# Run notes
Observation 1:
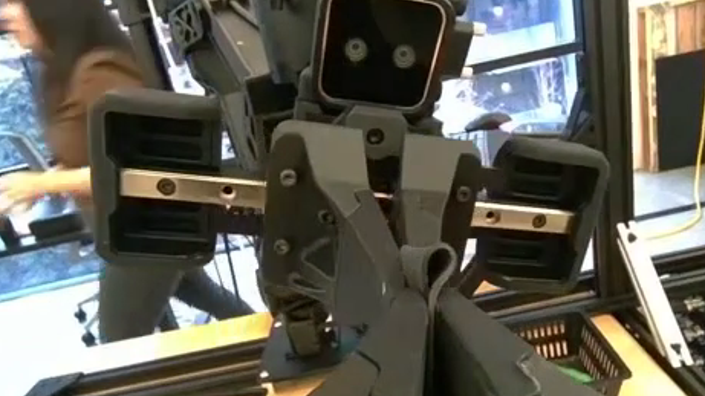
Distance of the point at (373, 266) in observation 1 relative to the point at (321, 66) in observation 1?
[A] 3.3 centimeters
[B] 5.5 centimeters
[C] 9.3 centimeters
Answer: [C]
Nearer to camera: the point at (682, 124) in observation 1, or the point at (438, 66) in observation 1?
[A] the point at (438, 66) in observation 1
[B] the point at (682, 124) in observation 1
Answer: [A]
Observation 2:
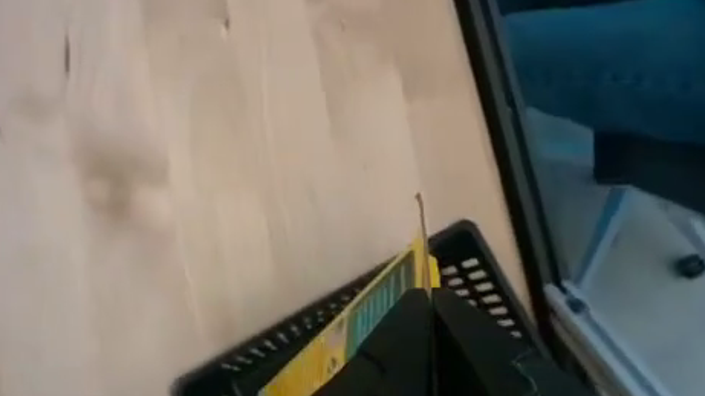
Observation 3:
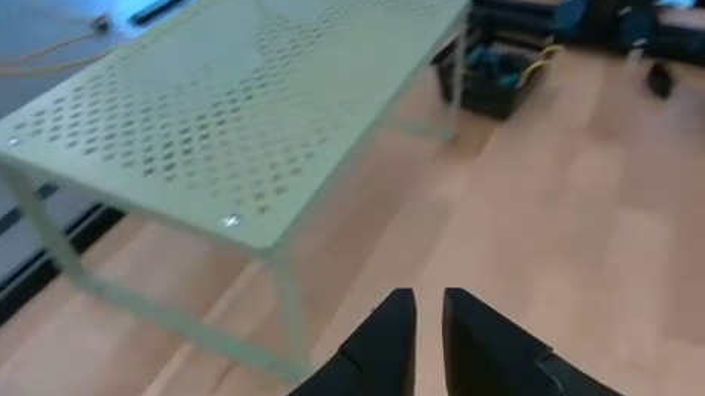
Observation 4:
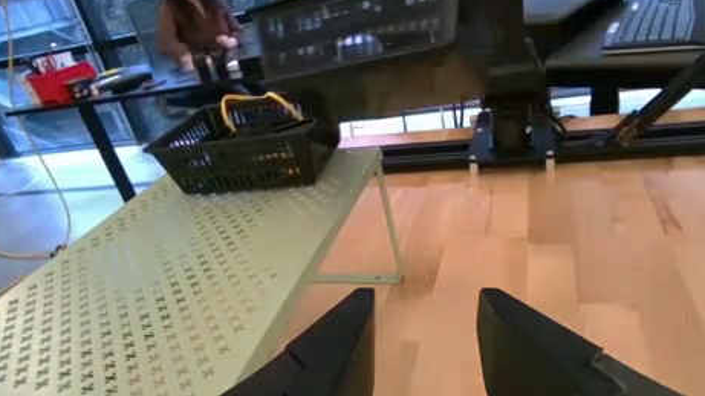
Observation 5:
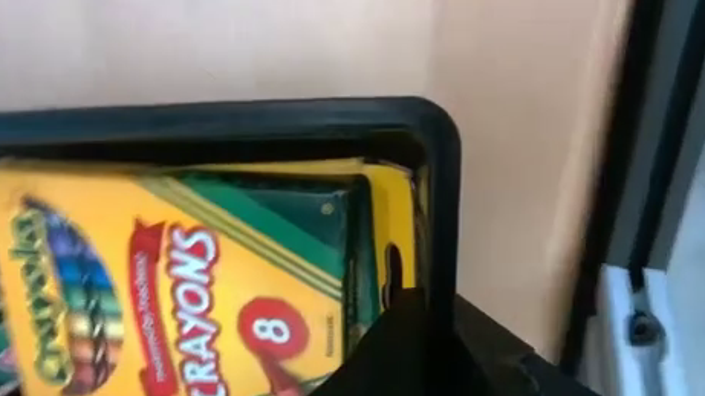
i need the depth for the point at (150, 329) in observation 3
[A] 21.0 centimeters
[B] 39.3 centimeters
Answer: [B]
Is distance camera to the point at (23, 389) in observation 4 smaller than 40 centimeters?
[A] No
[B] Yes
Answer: [B]
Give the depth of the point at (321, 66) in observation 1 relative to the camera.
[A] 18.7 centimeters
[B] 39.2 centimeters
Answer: [A]
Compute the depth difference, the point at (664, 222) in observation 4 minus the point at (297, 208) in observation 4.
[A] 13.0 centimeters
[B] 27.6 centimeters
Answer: [A]
